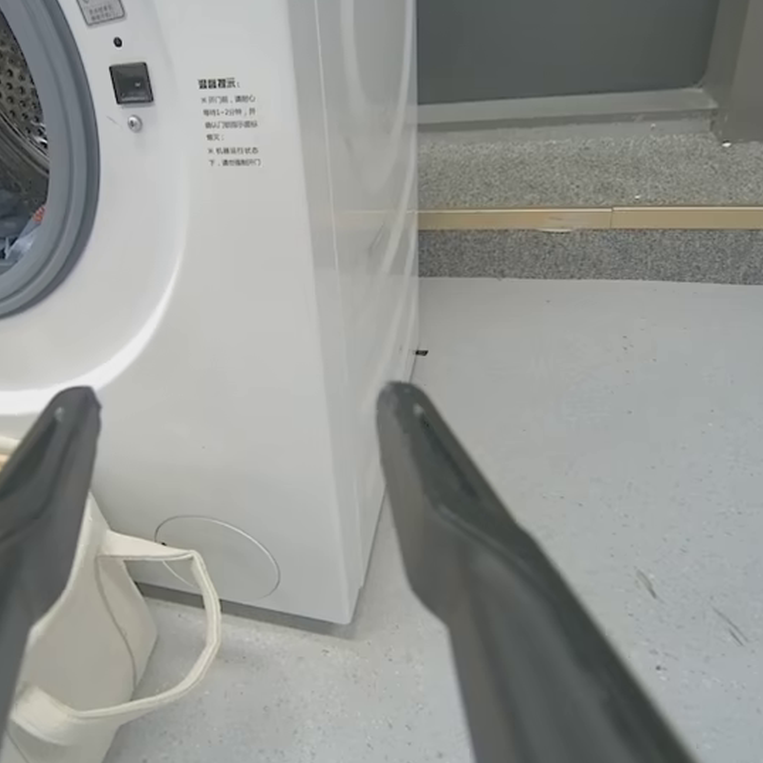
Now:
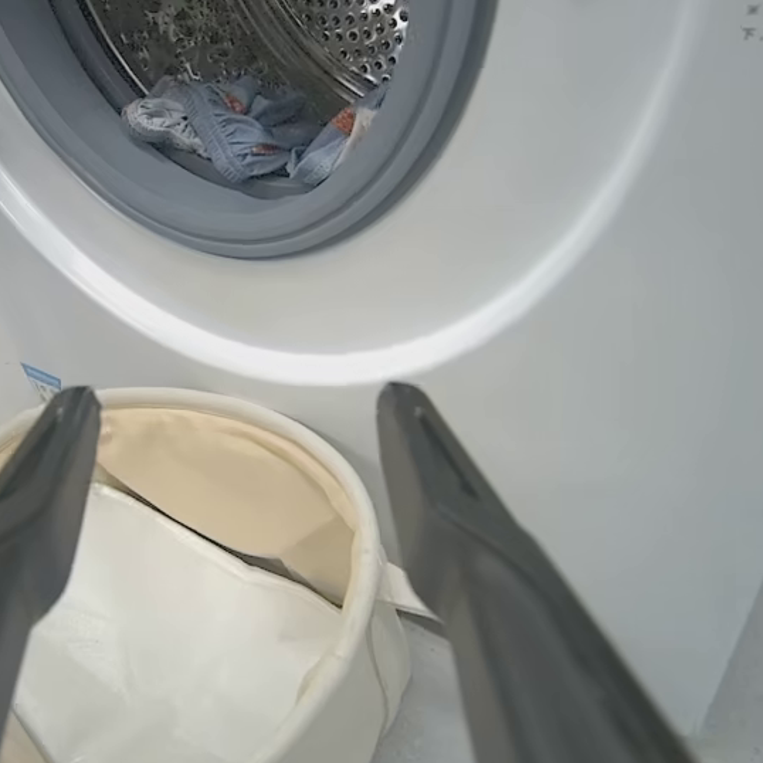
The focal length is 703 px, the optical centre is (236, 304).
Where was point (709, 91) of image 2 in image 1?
[205, 194]
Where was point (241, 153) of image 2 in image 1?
out of view
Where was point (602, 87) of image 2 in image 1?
[162, 192]
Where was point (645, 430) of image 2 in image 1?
[237, 399]
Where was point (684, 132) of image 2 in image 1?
[200, 216]
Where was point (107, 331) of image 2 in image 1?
out of view
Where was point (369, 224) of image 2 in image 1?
[55, 287]
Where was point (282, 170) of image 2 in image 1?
[1, 254]
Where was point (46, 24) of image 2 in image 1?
out of view
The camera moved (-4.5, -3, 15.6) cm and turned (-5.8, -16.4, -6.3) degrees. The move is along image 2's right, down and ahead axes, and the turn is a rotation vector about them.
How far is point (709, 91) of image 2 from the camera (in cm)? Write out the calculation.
Same point in image 1: (205, 194)
Lens distortion: too large to triangulate
Estimated depth: about 21.0 cm
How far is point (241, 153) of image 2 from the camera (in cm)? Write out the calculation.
Same point in image 1: out of view, so can't triangulate
Estimated depth: about 44.7 cm
